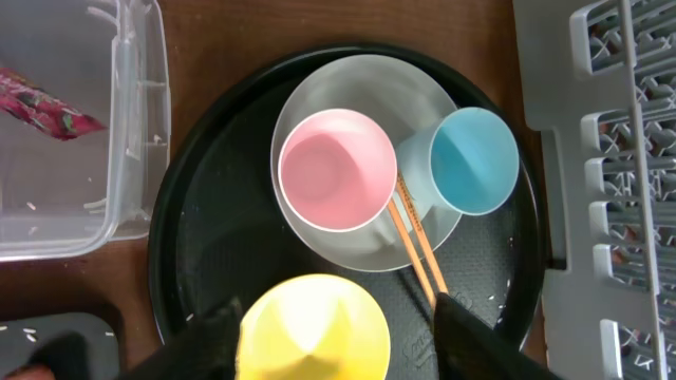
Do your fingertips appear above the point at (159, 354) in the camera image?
Yes.
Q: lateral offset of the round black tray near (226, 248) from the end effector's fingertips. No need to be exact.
Left by 91 mm.
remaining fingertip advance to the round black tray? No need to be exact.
About 158 mm.
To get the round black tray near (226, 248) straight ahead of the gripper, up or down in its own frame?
Down.
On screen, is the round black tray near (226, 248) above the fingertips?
Yes.
